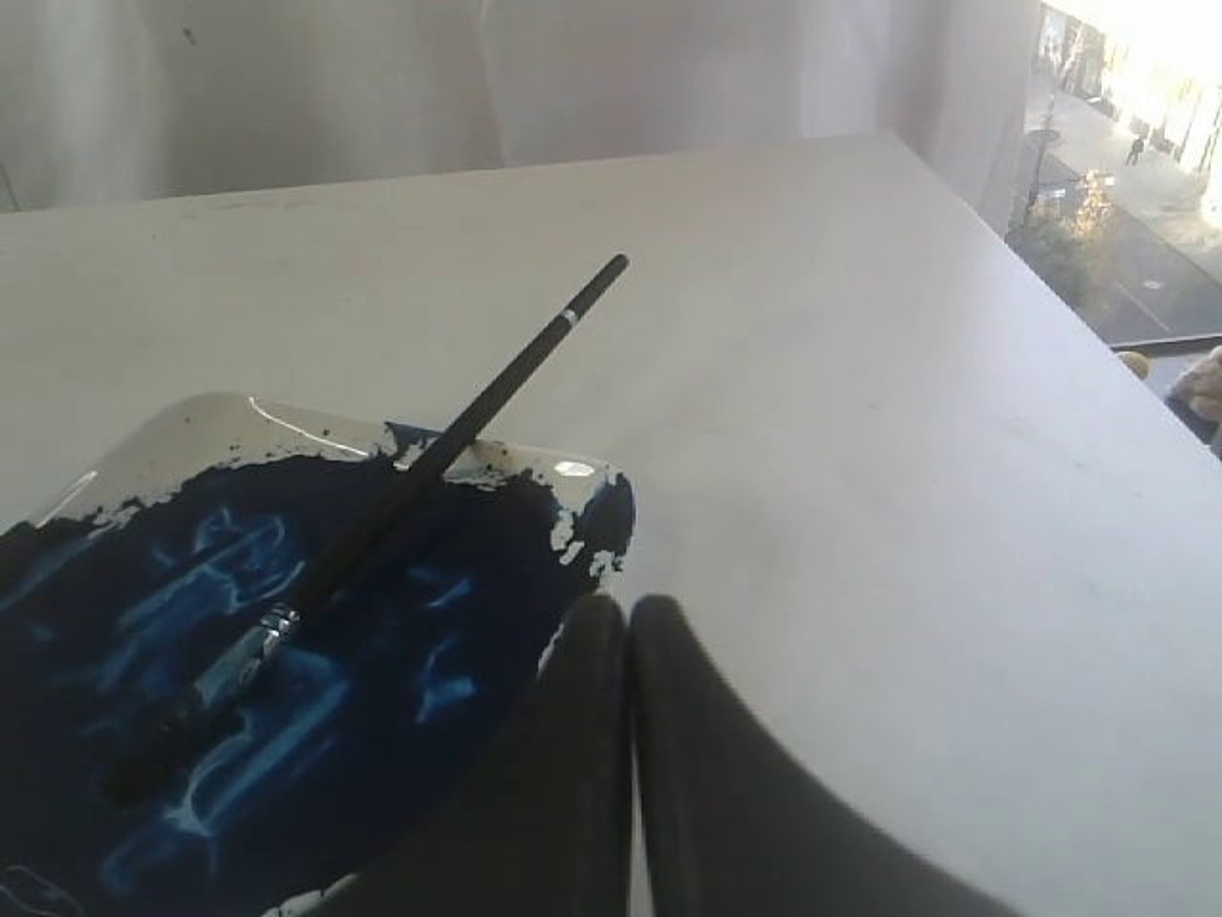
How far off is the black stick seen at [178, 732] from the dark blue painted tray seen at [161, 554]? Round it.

Roughly 9 centimetres in a straight line.

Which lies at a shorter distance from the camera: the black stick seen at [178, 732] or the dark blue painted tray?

The black stick is the nearer one.

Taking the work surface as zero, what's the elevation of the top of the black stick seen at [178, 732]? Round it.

Its top is 2 centimetres up.

